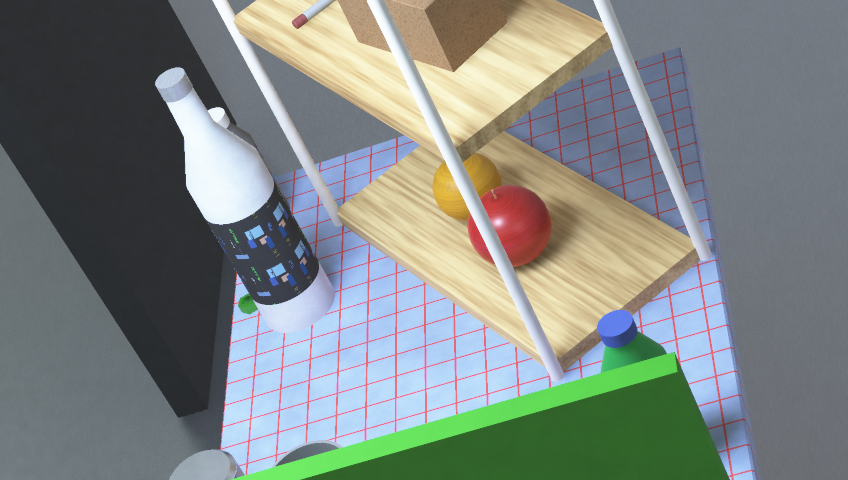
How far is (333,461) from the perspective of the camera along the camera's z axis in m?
1.514

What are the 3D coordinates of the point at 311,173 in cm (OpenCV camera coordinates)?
(-11.5, -6.8, 220.9)

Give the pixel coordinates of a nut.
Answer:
(247, 304)

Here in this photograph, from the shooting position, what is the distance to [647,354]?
5.713 ft

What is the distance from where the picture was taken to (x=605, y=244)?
80.48 inches

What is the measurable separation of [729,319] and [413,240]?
0.365 meters

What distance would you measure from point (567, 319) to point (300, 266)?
28.8 centimetres

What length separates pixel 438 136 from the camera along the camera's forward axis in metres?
1.778

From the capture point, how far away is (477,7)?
6.166 ft

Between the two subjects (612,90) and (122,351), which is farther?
(122,351)

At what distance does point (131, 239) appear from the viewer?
329.0cm

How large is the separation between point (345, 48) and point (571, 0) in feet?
6.333

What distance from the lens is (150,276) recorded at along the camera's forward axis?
332.1 centimetres

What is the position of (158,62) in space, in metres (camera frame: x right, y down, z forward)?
(-0.448, -0.300, 3.653)

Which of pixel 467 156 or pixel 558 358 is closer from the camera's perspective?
pixel 467 156

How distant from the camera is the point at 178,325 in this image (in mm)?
3374

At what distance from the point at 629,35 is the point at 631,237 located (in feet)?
5.644

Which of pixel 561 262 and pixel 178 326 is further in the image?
pixel 178 326
